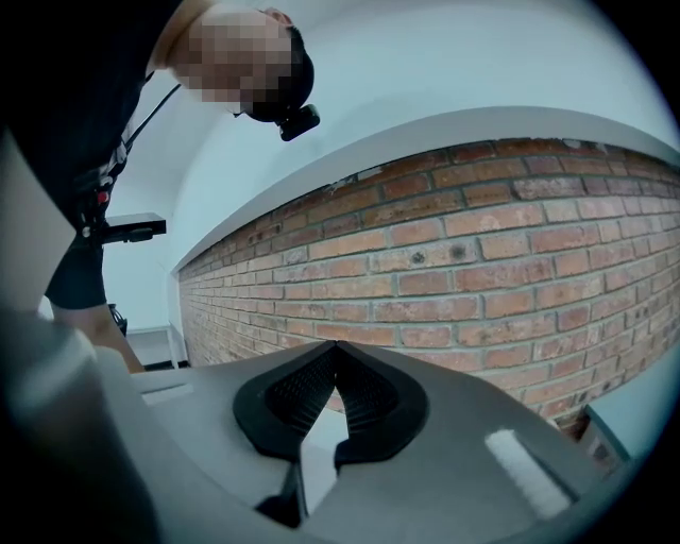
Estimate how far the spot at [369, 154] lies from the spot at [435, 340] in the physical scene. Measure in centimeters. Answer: 41.5 cm.
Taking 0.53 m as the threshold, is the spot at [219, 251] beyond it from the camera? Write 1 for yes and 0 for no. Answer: 1
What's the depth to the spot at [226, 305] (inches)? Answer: 30.2 in.
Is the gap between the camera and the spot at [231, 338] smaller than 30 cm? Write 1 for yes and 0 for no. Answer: 0
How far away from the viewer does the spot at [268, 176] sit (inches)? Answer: 14.6 in.
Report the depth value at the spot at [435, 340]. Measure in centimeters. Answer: 29.6 cm.
